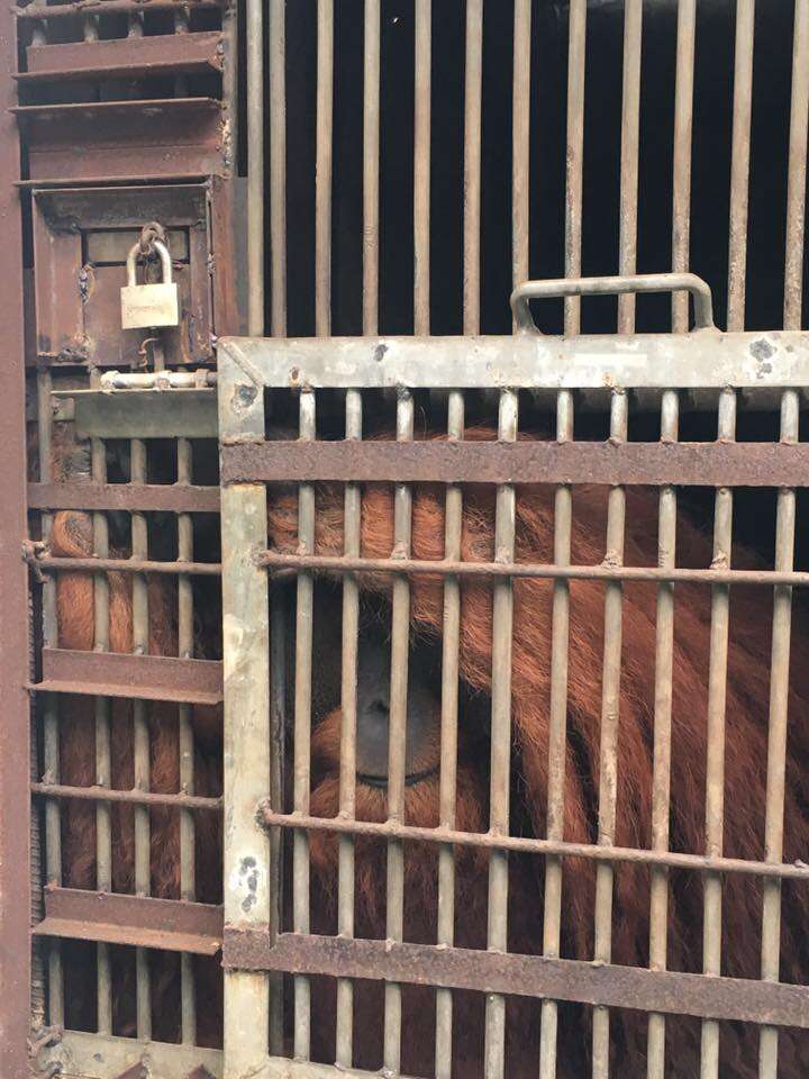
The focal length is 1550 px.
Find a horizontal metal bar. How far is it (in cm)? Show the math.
Location: (117, 108)
Opposite edges: (9, 110), (220, 103)
Size in the image = sqrt((220 - 9)**2 + (110 - 103)**2) = 211 px
Real size ~ 18.7 cm
Depth = focal length * real size / size in the image = 1550 * 18.7 / 211 = 137.4 cm
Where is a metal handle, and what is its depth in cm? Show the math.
Location: (615, 289)
Opposite edges: (511, 296), (709, 289)
Size in the image = sqrt((709 - 511)**2 + (296 - 289)**2) = 198 px
Real size ~ 15.5 cm
Depth = focal length * real size / size in the image = 1550 * 15.5 / 198 = 121.3 cm
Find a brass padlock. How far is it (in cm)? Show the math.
Location: (150, 295)
Opposite edges: (147, 328), (155, 239)
Size in the image = sqrt((155 - 147)**2 + (328 - 239)**2) = 89 px
Real size ~ 7.9 cm
Depth = focal length * real size / size in the image = 1550 * 7.9 / 89 = 137.6 cm
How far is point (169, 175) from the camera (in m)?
1.381
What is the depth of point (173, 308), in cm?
137.3
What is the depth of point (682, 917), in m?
1.436
